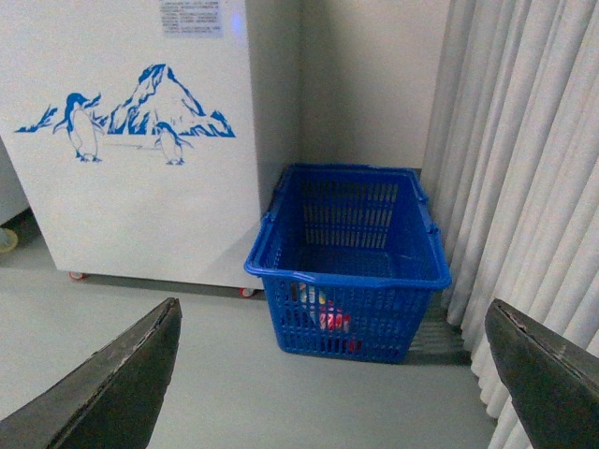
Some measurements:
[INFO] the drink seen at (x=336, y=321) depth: 70.5cm
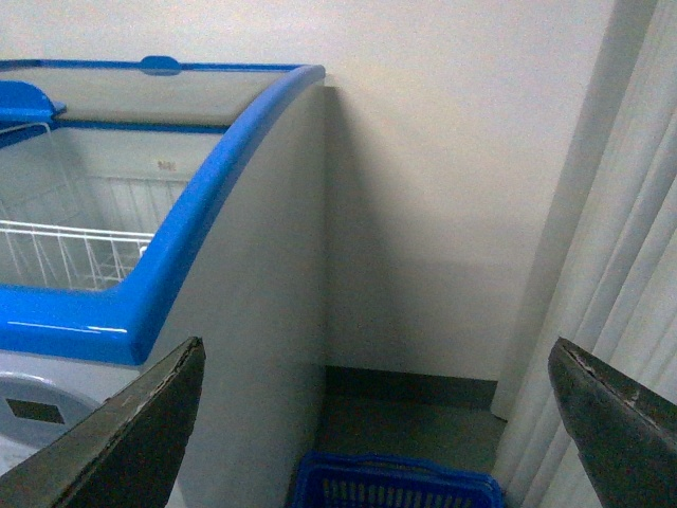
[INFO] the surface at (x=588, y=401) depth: 8.6cm
